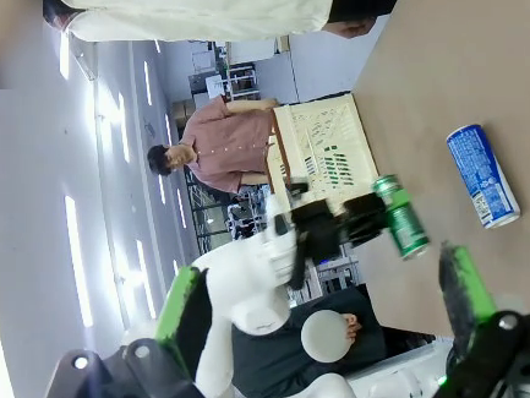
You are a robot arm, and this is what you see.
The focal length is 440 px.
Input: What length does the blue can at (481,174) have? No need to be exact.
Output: 5 inches
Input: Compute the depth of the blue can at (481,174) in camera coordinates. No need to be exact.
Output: 21 inches
